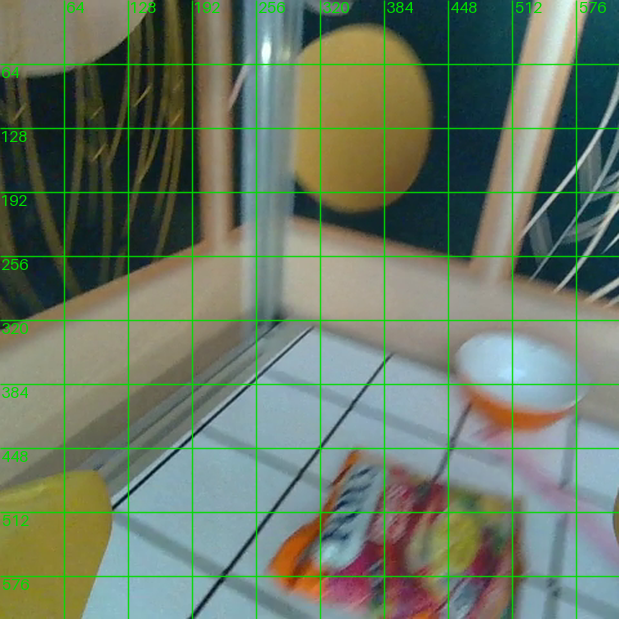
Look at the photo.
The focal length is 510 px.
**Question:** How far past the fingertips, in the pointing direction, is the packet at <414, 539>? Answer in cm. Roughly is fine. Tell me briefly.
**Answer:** 16 centimeters more.

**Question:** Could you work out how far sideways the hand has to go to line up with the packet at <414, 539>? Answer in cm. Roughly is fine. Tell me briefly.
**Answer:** About 4 centimeters right, I think.

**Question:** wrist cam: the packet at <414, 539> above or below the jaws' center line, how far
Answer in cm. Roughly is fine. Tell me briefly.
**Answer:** 20 centimeters down in the wrist view.

